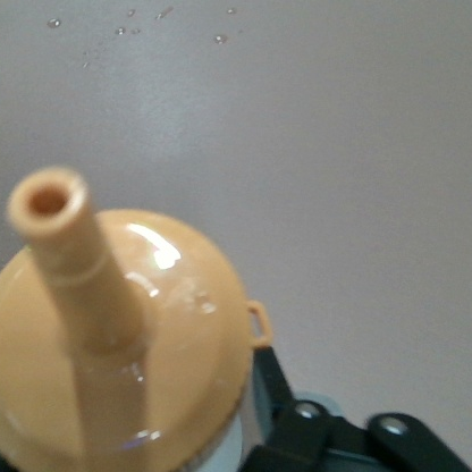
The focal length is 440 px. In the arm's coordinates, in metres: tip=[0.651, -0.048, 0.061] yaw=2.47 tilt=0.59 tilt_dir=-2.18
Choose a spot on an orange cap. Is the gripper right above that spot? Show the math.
Orange cap: at (110, 357)
Going straight down, the gripper lands at: (156, 361)
Error right in the picture ~ -0.002 m
Error up in the picture ~ -0.008 m
Picture right, in the arm's axes = (cos(yaw), sin(yaw)) = (cos(2.47), sin(2.47)) = (-0.783, 0.622)
Picture up, in the arm's axes = (-sin(yaw), cos(yaw)) = (-0.622, -0.783)
Move = error right * picture right + error up * picture up = -0.002 * (-0.783, 0.622) + (-0.008) * (-0.622, -0.783) = (0.007, 0.005) m
Goal = tip + move = (0.651, -0.048) + (0.007, 0.005) = (0.658, -0.043) m
Length of the move = sqrt(0.007**2 + 0.005**2) = 0.009 m
Lined up (within 0.02 m)? 0.009 < 0.02, so yes
